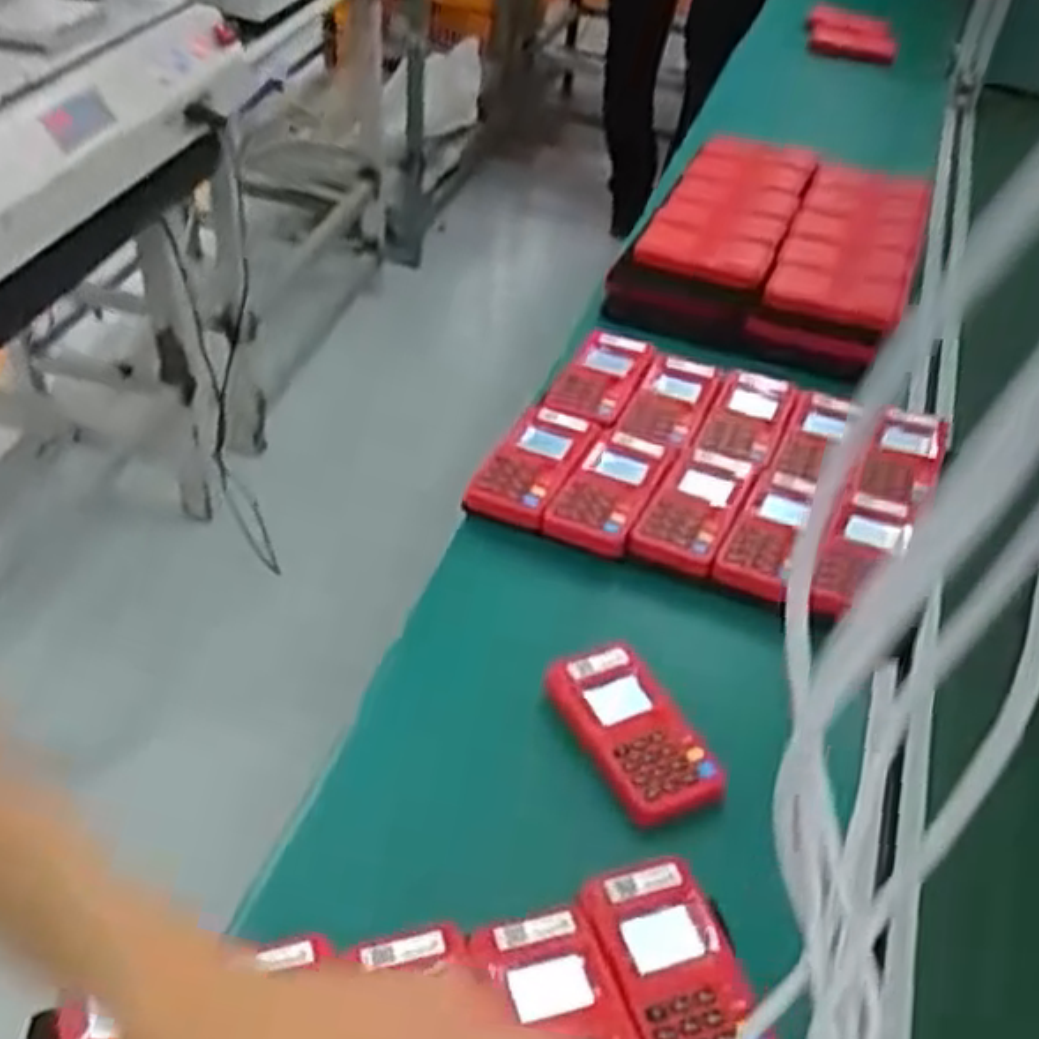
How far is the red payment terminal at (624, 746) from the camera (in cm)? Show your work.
Edge pixels: (577, 654), (691, 815)
Physical size ≈ 12.0 cm
Apparent size = √((691 − 577)² + (815 − 654)²) = 197 px
Focal length ≈ 1150 px
Depth = focal length × physical size / apparent size = 1150 × 12.0 / 197 = 70.1 cm
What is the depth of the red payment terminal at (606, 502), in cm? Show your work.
Edge pixels: (635, 437), (577, 549)
Physical size ≈ 9.5 cm
Apparent size = √((635 − 577)² + (549 − 437)²) = 126 px
Depth = focal length × physical size / apparent size = 1150 × 9.5 / 126 = 86.7 cm
